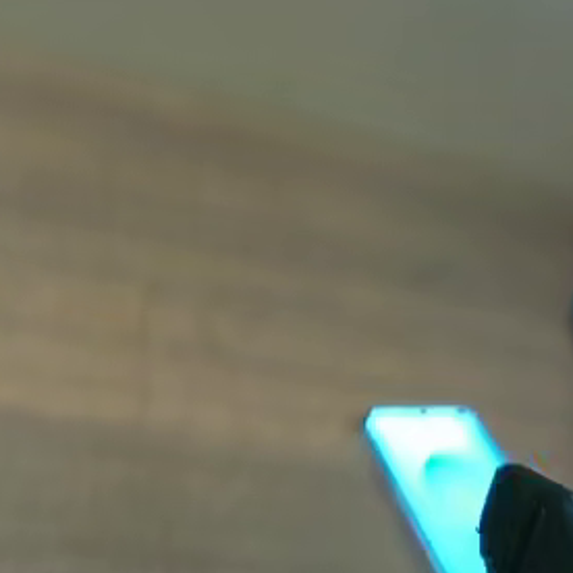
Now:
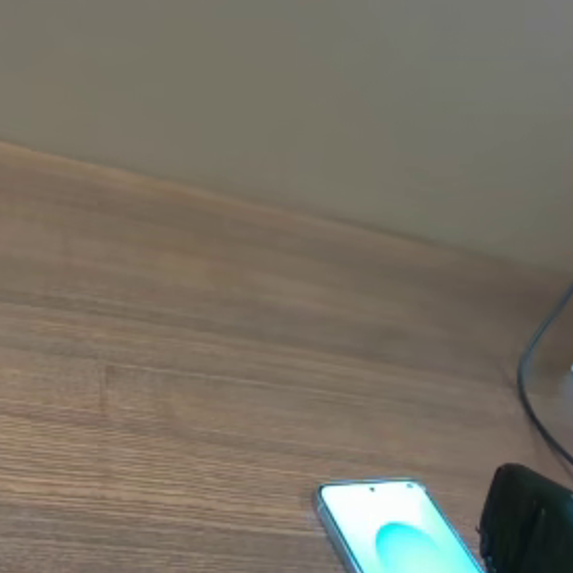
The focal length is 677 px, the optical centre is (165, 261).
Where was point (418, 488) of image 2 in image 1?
[470, 414]
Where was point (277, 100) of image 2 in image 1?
[324, 17]
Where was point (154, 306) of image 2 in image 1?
[194, 228]
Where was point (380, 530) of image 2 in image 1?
[431, 455]
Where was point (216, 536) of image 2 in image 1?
[261, 458]
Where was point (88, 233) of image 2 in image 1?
[125, 153]
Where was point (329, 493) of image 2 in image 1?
[379, 415]
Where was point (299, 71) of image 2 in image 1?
out of view
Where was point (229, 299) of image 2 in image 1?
[271, 224]
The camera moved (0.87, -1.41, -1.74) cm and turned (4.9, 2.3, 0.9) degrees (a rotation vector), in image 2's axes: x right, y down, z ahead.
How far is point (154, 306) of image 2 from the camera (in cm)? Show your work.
Same point in image 1: (194, 228)
Lens distortion: small
With the camera's turn undone = (194, 228) rotated by (-4.9, -2.3, -0.9) degrees = (167, 286)
Shift in y = 286 − 306 = -20 px
Pixels from centre = 286 − 261 = 25 px
Depth = (focal length × move down − pixels from centre × move ahead) / shift = (677 × (-1.41) − 25 × (-1.74)) / (-20) = (-954.57 − (-43.5)) / (-20) = -911.07 / (-20) = 45.6 cm
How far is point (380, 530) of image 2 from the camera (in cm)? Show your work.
Same point in image 1: (431, 455)
Lens distortion: small
With the camera's turn undone = (431, 455) rotated by (-4.9, -2.3, -0.9) degrees = (411, 512)
Shift in x = 411 − 380 = 31 px
Pixels from centre = 411 − 165 = 246 px
Depth = (focal length × move right − pixels from centre × move ahead) / shift = (677 × 0.87 − 246 × (-1.74)) / 31 = (588.99 − (-428.04)) / 31 = 1017.03 / 31 = 32.8 cm
